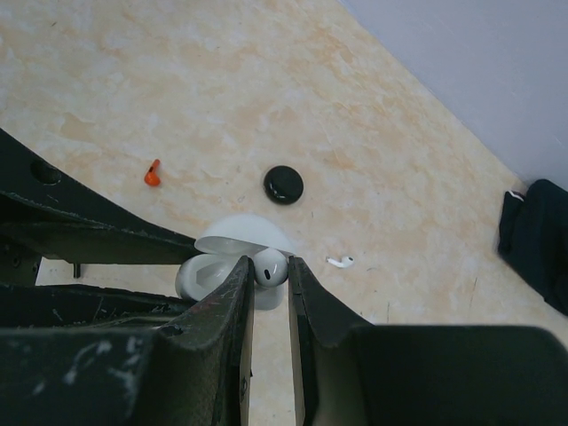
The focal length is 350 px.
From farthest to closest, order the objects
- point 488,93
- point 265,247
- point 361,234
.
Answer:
1. point 488,93
2. point 361,234
3. point 265,247

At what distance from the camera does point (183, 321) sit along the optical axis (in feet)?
0.263

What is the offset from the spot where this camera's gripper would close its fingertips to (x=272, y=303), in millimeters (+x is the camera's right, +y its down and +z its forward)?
(-1, 20, 12)

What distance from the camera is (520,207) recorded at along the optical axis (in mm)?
551

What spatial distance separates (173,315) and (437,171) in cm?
50.5

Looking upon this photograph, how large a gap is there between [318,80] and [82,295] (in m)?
0.470

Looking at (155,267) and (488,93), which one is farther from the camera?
(488,93)

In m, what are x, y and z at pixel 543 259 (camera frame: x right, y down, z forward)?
(0.387, 0.065, 0.512)

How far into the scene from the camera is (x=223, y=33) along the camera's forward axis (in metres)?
0.472

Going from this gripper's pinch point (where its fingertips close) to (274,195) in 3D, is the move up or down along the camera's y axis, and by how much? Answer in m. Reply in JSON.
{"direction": "up", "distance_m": 0.044}

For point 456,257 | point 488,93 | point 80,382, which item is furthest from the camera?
point 488,93

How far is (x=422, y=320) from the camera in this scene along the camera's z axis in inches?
17.46

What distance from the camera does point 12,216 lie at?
11.0cm

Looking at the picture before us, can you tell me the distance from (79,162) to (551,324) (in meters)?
0.678

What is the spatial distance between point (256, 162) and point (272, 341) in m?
0.208

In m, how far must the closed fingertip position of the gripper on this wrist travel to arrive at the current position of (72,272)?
0.262

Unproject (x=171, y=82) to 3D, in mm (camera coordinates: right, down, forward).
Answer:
(-136, -162, 421)

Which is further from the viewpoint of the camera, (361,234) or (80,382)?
(361,234)

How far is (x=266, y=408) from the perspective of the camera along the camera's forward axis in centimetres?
34.5

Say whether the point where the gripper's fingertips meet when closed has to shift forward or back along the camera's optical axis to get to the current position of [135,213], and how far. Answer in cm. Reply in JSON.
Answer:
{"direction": "forward", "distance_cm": 21.0}

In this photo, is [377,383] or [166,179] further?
[166,179]

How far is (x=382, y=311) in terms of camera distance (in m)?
0.426

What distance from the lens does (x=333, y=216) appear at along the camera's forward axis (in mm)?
443

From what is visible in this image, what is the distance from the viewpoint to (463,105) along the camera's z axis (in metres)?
0.579

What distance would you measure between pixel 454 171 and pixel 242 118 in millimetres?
347

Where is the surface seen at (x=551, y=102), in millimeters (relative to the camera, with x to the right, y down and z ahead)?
(391, -166, 502)

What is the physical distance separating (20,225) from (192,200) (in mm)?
270
